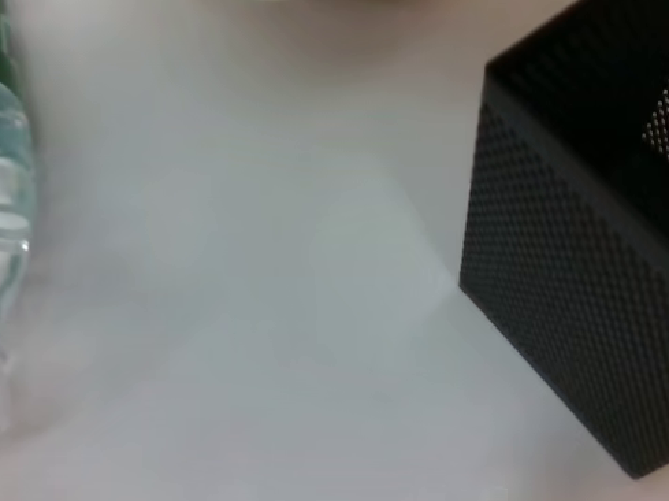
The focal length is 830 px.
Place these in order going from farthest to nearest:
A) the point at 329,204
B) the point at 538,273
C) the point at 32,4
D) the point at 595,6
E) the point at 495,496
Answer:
the point at 32,4 → the point at 329,204 → the point at 495,496 → the point at 538,273 → the point at 595,6

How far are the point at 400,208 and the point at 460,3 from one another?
78 millimetres

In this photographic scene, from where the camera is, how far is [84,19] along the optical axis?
0.29m

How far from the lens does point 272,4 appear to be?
28.8cm

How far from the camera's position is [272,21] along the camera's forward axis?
11.24 inches

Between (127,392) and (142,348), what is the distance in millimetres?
13

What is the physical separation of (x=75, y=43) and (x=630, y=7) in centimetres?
19.6

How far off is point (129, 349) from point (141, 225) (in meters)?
0.04

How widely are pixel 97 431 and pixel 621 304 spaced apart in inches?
6.03

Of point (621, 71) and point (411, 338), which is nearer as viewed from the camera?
point (621, 71)

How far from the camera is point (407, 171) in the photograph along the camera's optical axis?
0.851 feet

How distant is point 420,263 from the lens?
24.8 centimetres

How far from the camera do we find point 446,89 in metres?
0.27

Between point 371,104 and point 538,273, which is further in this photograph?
point 371,104

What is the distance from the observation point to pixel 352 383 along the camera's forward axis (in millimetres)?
237

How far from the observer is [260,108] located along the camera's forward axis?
273 millimetres

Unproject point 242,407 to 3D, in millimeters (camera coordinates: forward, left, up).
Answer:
(238, 26, -45)

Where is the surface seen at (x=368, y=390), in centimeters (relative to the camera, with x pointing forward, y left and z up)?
(23.6, -1.0, -4.0)

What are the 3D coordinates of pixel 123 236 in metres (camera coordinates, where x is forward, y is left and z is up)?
(0.261, 0.067, 0.005)

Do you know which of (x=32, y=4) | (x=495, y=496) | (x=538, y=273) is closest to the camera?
(x=538, y=273)

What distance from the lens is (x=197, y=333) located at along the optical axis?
247mm

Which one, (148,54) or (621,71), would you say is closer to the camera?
(621,71)

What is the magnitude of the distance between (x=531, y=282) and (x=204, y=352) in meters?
0.10
